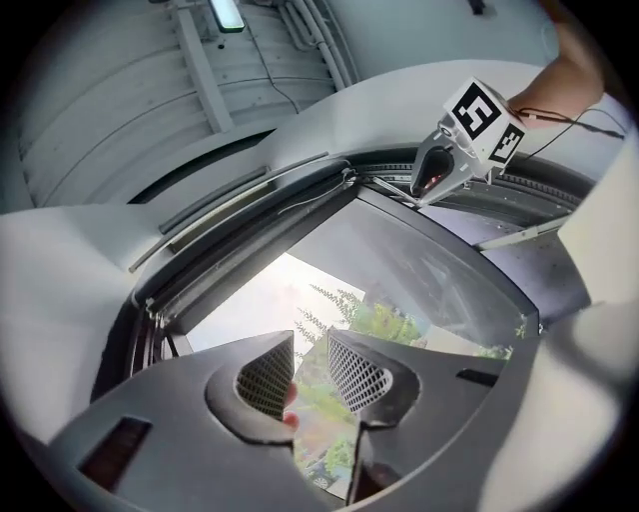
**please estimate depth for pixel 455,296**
37.0 centimeters

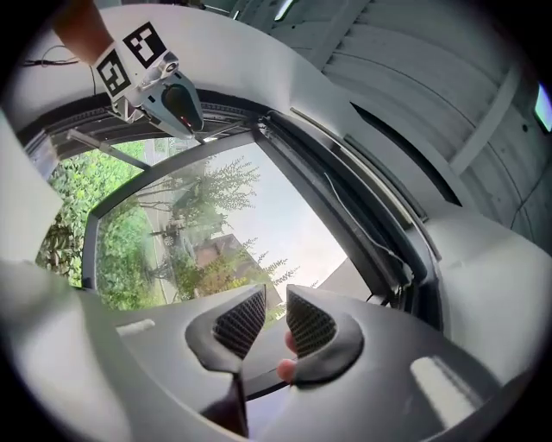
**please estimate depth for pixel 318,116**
54.6 centimeters

